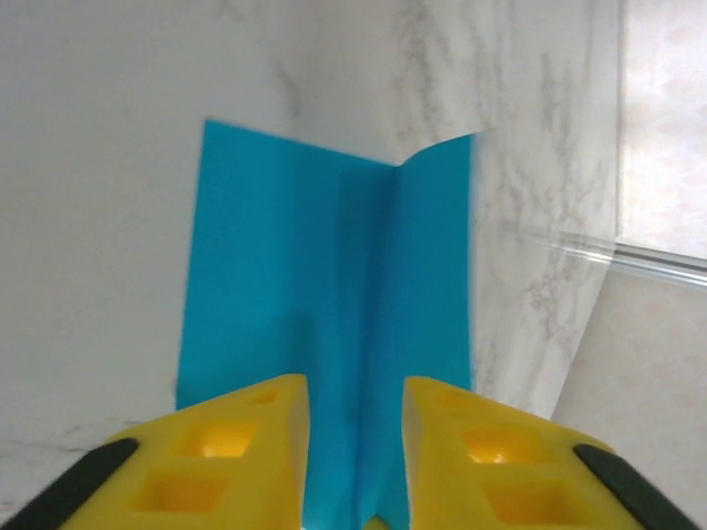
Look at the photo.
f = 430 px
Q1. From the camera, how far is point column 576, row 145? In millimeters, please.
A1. Roughly 405 mm from the viewpoint.

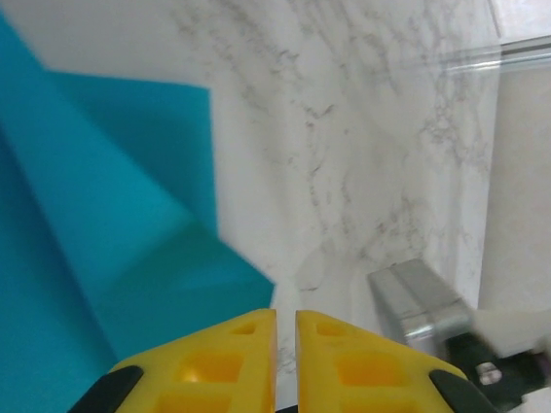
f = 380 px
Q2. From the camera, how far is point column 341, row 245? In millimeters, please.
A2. Roughly 229 mm from the viewpoint.

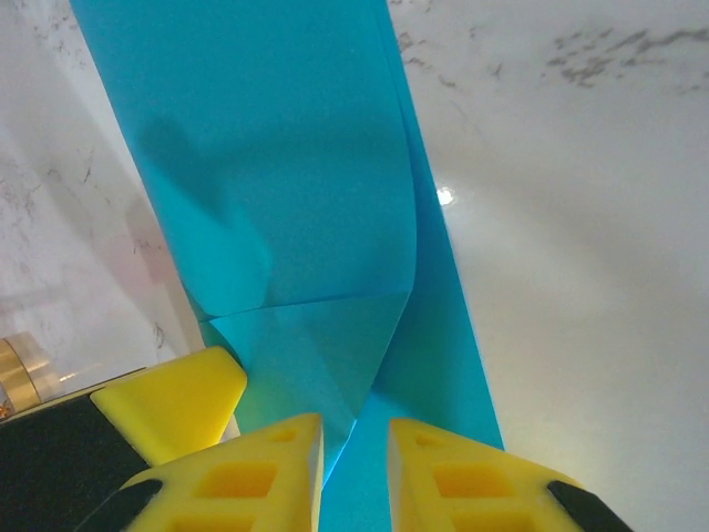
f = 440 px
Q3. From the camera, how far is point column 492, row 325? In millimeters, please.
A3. Roughly 76 mm from the viewpoint.

